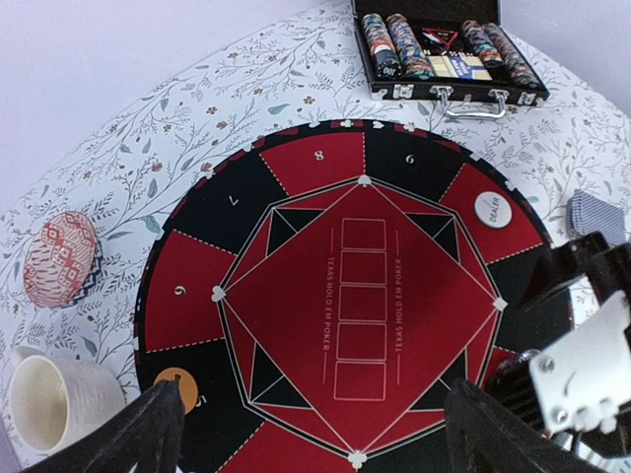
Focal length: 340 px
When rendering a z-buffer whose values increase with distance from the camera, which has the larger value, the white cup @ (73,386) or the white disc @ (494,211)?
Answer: the white disc
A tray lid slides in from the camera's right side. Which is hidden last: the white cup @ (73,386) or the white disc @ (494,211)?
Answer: the white cup
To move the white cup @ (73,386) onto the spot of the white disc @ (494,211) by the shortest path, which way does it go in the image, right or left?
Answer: right
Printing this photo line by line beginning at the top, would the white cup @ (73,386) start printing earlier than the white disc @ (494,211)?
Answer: no
